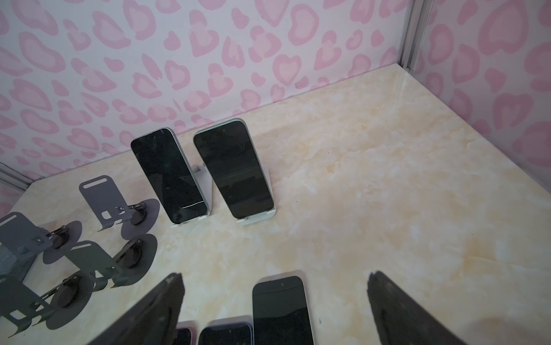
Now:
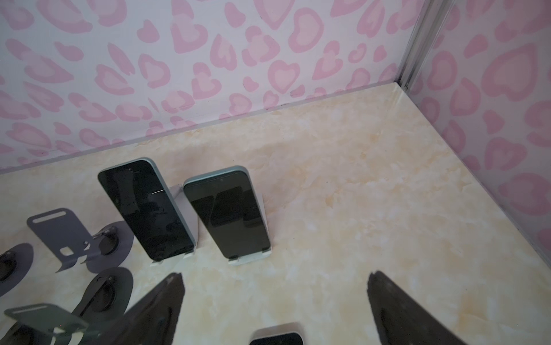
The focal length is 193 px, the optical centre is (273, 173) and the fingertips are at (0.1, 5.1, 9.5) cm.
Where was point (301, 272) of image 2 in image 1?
[303, 228]
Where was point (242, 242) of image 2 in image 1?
[250, 204]
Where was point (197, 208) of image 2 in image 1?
[210, 172]
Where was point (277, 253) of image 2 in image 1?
[281, 214]
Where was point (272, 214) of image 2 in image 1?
[277, 183]
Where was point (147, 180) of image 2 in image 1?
[168, 147]
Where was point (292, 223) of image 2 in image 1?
[295, 189]
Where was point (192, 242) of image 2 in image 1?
[206, 207]
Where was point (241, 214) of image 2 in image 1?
[249, 178]
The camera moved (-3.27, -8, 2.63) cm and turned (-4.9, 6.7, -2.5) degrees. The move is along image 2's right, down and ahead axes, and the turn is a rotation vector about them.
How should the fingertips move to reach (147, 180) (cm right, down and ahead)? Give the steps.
In image 1: (168, 147)
Lens distortion: small
Without the rotation = (168, 147) rotated by (4.9, -6.7, 2.5) degrees = (136, 122)
Shift in y = 122 - 180 = -58 px
Pixels from centre = 122 - 173 = -51 px
Depth = (focal length * move down - pixels from centre * move ahead) / shift = (193 * (-8) - (-51) * 2.63) / (-58) = (-1544 - (-134.13)) / (-58) = -1409.87 / (-58) = 24.3 cm
Right of the camera = (x - centre x) * depth / focal length = (147 - 273) * 24.3 / 193 = -15.9 cm
Down from the camera = (y - centre y) * depth / focal length = (180 - 173) * 24.3 / 193 = 0.9 cm
Offset = (right, down, depth) - fingertips = (-15.9, 0.9, 24.3) - (0.1, 5.1, 9.5) = (-16.0, -4.2, 14.8) cm
Would the fingertips close on that exact spot? no
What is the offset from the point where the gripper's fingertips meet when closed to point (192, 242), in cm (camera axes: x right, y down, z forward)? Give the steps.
In image 1: (206, 207)
Lens distortion: small
Without the rotation = (206, 207) rotated by (4.9, -6.7, 2.5) degrees = (179, 188)
Shift in y = 188 - 242 = -54 px
Pixels from centre = 188 - 173 = 15 px
Depth = (focal length * move down - pixels from centre * move ahead) / shift = (193 * (-8) - 15 * 2.63) / (-54) = (-1544 - 39.45) / (-54) = -1583.45 / (-54) = 29.3 cm
Right of the camera: about -12.3 cm
Down from the camera: about 9.7 cm
Offset = (right, down, depth) - fingertips = (-12.3, 9.7, 29.3) - (0.1, 5.1, 9.5) = (-12.4, 4.6, 19.8) cm
Would the fingertips close on that exact spot? no
